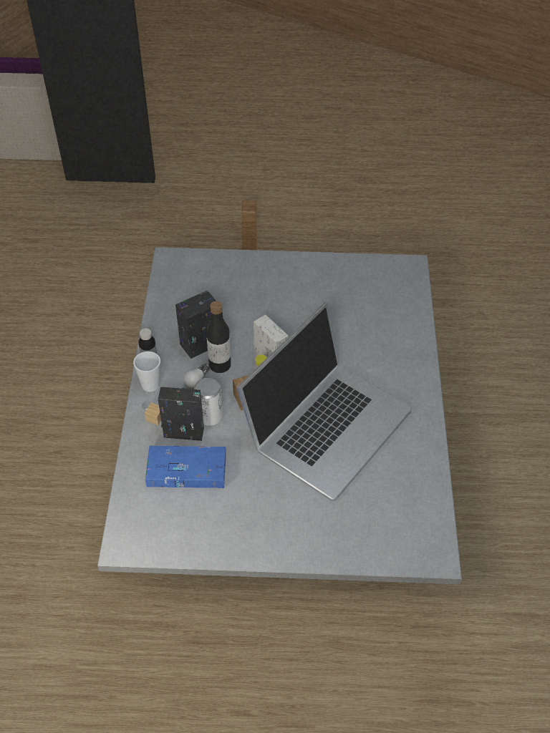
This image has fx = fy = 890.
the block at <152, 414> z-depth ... 2.24 m
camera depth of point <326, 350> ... 2.31 m
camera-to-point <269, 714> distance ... 2.53 m
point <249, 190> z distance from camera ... 4.02 m
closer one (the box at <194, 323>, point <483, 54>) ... the box at <194, 323>
